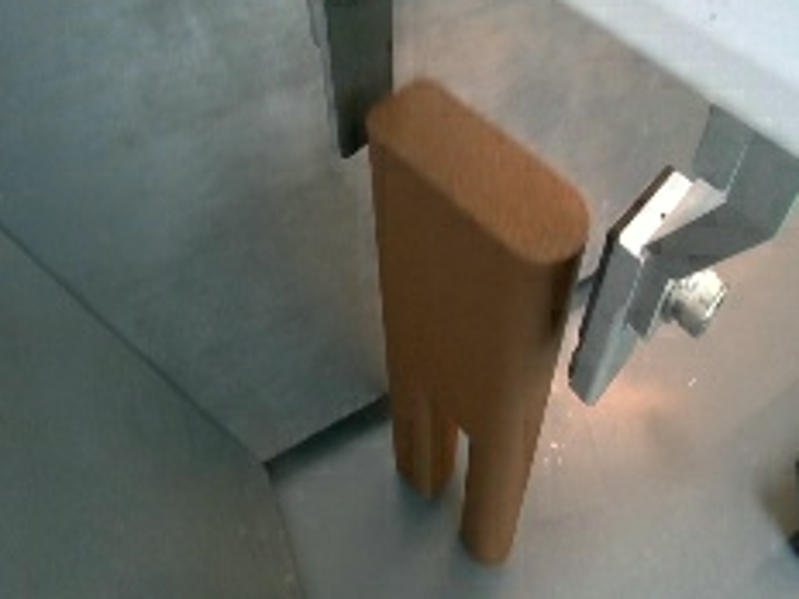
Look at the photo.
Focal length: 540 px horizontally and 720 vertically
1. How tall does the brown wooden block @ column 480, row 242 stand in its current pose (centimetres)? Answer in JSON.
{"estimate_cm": 15.1}
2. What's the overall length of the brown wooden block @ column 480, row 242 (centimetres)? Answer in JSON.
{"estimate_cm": 14.8}
